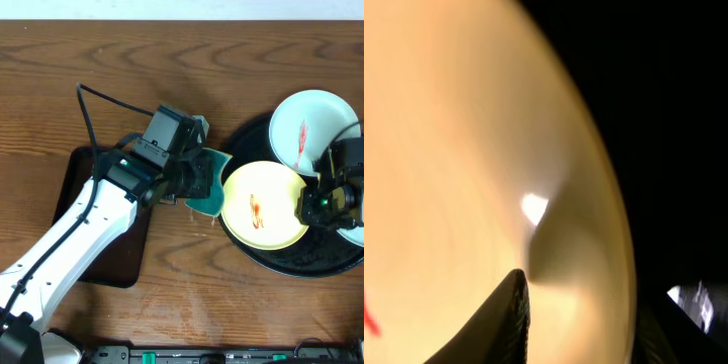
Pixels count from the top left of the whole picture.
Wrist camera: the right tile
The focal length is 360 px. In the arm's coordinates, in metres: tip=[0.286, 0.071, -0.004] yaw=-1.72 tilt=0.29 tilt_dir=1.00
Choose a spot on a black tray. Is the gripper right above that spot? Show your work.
Black tray: pixel (713, 79)
Spot straight below the gripper: (571, 283)
Offset right in the image ≈ 0.030 m
Offset up in the image ≈ 0.057 m
Image right, in the arm's axes = (cos(yaw), sin(yaw)) = (cos(-1.72), sin(-1.72)) = (-0.149, -0.989)
Image up, in the arm's axes = (-sin(yaw), cos(yaw)) = (0.989, -0.149)
Move = offset right × image right + offset up × image up = 0.030 × (-0.149, -0.989) + 0.057 × (0.989, -0.149) = (0.052, -0.038) m
New position = tip + move = (0.286, 0.071) + (0.052, -0.038) = (0.338, 0.033) m
Distance to move = √(0.052² + (-0.038)²) = 0.064 m
Lined up (within 0.02 m)? 0.064 ≥ 0.02, so no
